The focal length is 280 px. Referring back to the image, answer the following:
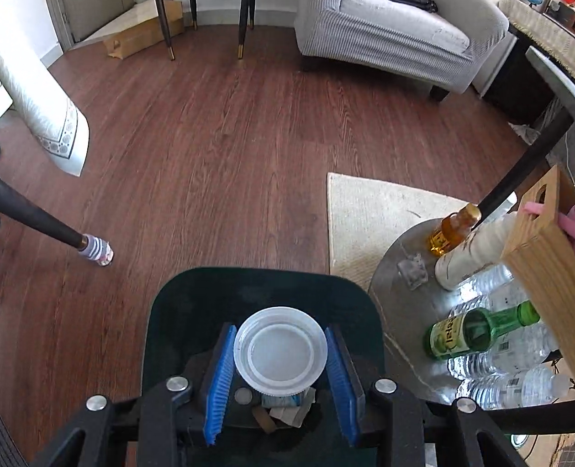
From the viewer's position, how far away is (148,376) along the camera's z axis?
0.667ft

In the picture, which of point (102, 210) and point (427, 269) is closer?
point (427, 269)

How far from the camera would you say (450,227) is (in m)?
0.408

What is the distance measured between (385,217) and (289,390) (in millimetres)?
602

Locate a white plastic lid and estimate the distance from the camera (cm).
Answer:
(281, 353), 10.9 cm

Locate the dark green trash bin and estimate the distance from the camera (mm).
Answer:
(200, 296), 268 mm

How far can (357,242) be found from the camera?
1.982 feet

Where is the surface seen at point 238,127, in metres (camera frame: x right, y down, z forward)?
(-0.136, -0.301, 0.747)

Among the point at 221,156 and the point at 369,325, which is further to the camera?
the point at 221,156

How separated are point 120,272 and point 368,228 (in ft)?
1.827

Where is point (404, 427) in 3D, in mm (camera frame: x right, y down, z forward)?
(30, 48, 54)

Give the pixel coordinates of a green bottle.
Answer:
[478, 330]

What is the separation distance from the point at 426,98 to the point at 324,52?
0.493m

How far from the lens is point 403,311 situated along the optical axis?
0.405 m

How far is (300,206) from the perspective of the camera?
636mm

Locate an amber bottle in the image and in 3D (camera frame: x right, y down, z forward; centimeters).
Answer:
(453, 229), at (27.2, -1.2, 40.2)

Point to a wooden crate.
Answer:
[556,277]

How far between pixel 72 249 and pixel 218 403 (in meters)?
0.671

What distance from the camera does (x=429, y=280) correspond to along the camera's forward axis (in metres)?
0.433

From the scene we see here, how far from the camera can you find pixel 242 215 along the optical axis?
61.0 cm

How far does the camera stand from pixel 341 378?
0.082 metres

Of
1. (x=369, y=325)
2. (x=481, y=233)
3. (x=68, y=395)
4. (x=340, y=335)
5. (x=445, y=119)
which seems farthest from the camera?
(x=445, y=119)
